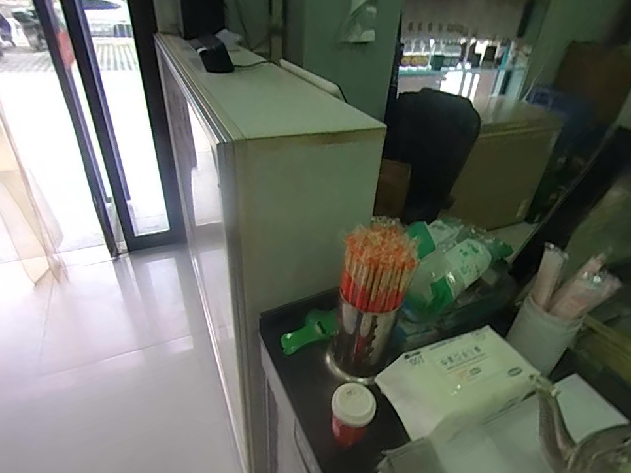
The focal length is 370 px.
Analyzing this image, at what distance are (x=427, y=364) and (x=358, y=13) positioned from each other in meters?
1.53

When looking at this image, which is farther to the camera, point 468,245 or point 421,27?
point 421,27

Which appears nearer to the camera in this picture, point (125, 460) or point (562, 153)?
point (125, 460)

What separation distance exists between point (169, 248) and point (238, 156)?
1.95m

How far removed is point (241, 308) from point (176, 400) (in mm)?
1165

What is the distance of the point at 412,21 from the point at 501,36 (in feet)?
2.37

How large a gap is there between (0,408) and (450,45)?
2.95 m

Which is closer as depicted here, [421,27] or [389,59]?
[389,59]

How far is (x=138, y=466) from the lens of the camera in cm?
165.1

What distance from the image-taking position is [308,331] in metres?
0.69

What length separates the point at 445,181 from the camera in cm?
174.2

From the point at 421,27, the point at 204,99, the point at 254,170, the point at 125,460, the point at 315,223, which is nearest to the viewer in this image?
the point at 254,170

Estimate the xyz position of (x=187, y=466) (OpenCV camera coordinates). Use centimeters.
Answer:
(-58.2, 104.2, 168.1)

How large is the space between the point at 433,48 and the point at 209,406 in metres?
2.32

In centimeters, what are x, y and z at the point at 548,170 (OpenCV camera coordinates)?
(152.1, -43.2, 241.8)

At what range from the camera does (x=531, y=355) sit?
1.962 ft

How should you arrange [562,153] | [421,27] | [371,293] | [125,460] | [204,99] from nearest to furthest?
[371,293] → [204,99] → [125,460] → [421,27] → [562,153]

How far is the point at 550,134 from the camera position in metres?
2.27

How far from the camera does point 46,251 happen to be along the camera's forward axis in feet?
6.99

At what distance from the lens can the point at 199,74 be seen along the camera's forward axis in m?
0.98

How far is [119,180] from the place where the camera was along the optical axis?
2.56 metres

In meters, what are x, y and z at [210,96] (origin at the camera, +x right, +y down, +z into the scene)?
(-0.302, -0.404, 1.069)

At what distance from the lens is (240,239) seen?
0.75 m
